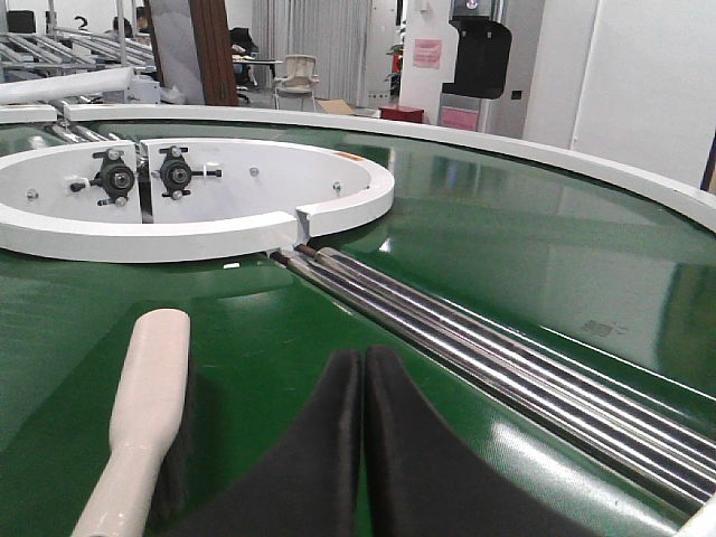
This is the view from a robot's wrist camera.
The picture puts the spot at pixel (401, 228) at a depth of 0.808 m.
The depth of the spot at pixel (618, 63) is 3.387 m.
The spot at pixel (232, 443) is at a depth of 0.363 m.
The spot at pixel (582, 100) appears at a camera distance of 3.583 m.
